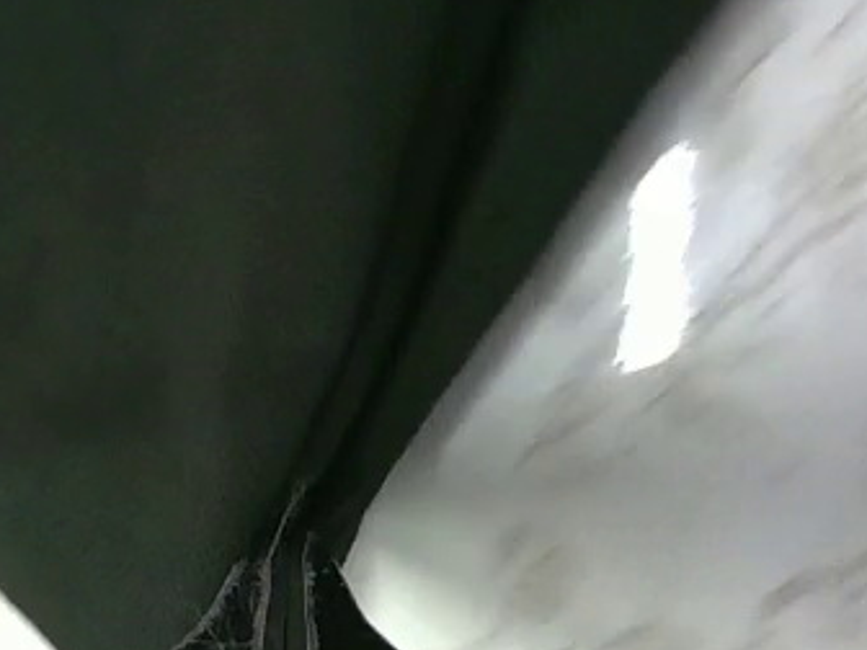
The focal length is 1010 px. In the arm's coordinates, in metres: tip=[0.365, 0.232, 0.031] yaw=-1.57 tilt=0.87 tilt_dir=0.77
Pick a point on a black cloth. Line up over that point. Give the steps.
Black cloth: pixel (127, 145)
Spot straight below the gripper: (351, 529)
Error right in the image ≈ -0.033 m
Error up in the image ≈ 0.059 m
Image right, in the arm's axes = (cos(yaw), sin(yaw)) = (cos(-1.57), sin(-1.57)) = (0.001, -1.000)
Image up, in the arm's axes = (-sin(yaw), cos(yaw)) = (1.000, 0.001)
Move = error right * image right + error up * image up = -0.033 * (0.001, -1.000) + 0.059 * (1.000, 0.001) = (0.059, 0.033) m
Goal = tip + move = (0.365, 0.232) + (0.059, 0.033) = (0.424, 0.265) m
Distance to move = sqrt(0.059^2 + 0.033^2) = 0.068 m
Lined up before moving (within 0.02 m)? 0.068 >= 0.02, so no
